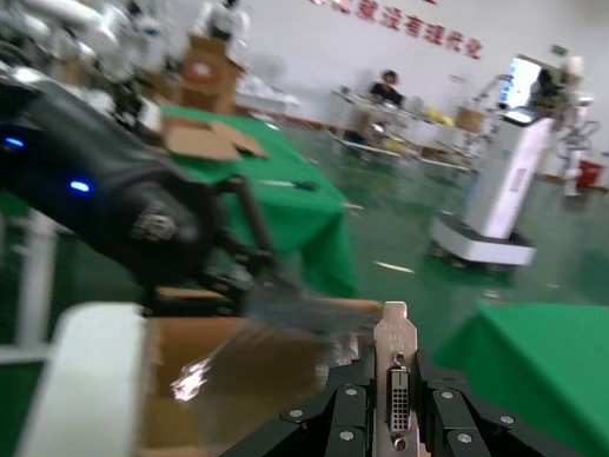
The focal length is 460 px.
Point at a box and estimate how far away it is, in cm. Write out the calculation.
Pixel: (209, 87)
Endpoints: (182, 70), (237, 79)
Size in the image = √((237 - 182)² + (79 - 70)²) = 56 px
Physical size ≈ 39.7 cm
Distance from the camera = focal length × physical size / size in the image = 460 × 39.7 / 56 = 326.1 cm
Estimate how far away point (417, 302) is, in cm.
264.7
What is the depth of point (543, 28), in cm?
681.5
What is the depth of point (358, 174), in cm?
496.7
